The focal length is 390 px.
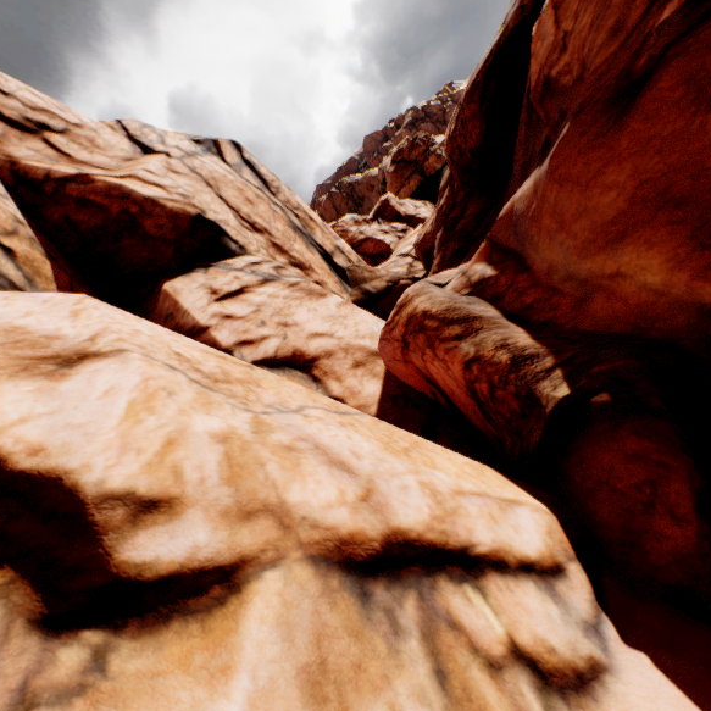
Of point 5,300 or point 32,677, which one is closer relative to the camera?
point 32,677

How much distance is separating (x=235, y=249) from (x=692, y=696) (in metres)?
14.5

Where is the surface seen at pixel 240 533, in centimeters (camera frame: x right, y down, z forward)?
(-90, 139, 301)

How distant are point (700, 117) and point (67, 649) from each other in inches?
256

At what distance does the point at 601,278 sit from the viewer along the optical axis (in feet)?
16.3

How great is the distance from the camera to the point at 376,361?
948 cm

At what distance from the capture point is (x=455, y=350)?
6.33 meters

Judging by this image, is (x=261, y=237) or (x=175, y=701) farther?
(x=261, y=237)

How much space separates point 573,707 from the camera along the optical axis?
265 cm

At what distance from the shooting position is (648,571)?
139 inches

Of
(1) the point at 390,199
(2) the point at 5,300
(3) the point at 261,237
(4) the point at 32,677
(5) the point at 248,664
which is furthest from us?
(1) the point at 390,199

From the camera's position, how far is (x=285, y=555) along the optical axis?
2.93 metres

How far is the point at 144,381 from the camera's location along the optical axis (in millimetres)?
4346

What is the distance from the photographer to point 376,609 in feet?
9.19

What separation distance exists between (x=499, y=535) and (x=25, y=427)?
4.64 metres

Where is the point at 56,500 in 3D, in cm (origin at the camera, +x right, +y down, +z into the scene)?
(-241, 117, 306)

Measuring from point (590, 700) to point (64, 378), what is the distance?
5.62 m

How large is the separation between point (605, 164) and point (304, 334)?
729 cm

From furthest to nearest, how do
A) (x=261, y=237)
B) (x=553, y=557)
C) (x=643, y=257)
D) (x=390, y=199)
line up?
(x=390, y=199)
(x=261, y=237)
(x=643, y=257)
(x=553, y=557)

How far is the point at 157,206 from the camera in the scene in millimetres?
12192

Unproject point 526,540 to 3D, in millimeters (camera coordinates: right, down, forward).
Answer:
(1617, 1761, 3761)

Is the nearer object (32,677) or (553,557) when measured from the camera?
(32,677)

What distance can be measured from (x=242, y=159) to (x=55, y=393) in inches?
733
